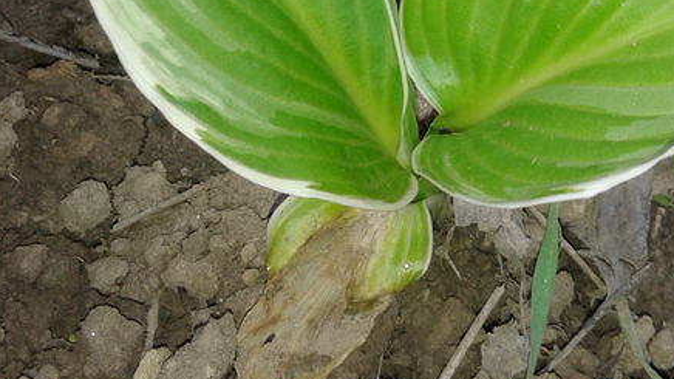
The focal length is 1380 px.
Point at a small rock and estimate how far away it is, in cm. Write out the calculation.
Location: (108, 342)
Edge pixels: (107, 378), (110, 307)
Span in pixels = √((110 - 107)² + (378 - 307)²) = 71 px
Physical span ≈ 1.7 cm
Distance = focal length × physical span / span in pixels = 1380 × 1.7 / 71 = 33.0 cm
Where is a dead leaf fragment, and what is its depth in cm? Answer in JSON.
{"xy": [309, 314], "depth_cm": 33.9}
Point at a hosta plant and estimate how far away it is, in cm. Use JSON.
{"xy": [486, 5], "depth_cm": 31.9}
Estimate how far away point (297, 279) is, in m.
0.342
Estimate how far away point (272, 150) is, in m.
0.312
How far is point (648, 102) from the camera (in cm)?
30.0
